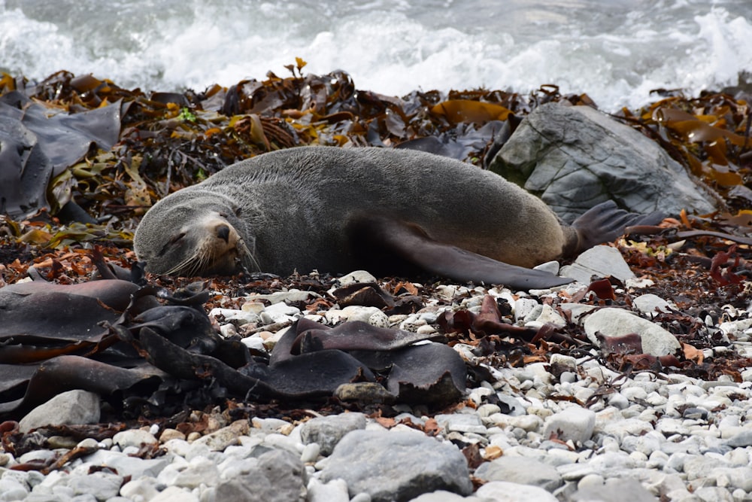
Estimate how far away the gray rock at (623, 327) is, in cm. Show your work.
Edge pixels: (583, 323), (679, 342)
Actual size ~ 21.2 cm
Size in pixels = sqrt((679 - 583)**2 + (342 - 323)**2) = 98 px
Focal length ~ 7320 px
Distance = focal length * actual size / size in pixels = 7320 * 21.2 / 98 = 1583.5 cm
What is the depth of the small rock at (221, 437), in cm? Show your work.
Edge pixels: (196, 444), (247, 420)
Actual size ~ 11.0 cm
Size in pixels = sqrt((247 - 196)**2 + (444 - 420)**2) = 56 px
Distance = focal length * actual size / size in pixels = 7320 * 11.0 / 56 = 1437.9 cm
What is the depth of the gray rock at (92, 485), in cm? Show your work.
Edge pixels: (68, 481), (120, 489)
Actual size ~ 8.8 cm
Size in pixels = sqrt((120 - 68)**2 + (489 - 481)**2) = 53 px
Distance = focal length * actual size / size in pixels = 7320 * 8.8 / 53 = 1215.4 cm
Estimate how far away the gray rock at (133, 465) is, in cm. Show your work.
Edge pixels: (84, 459), (167, 465)
Actual size ~ 14.9 cm
Size in pixels = sqrt((167 - 84)**2 + (465 - 459)**2) = 83 px
Distance = focal length * actual size / size in pixels = 7320 * 14.9 / 83 = 1314.1 cm
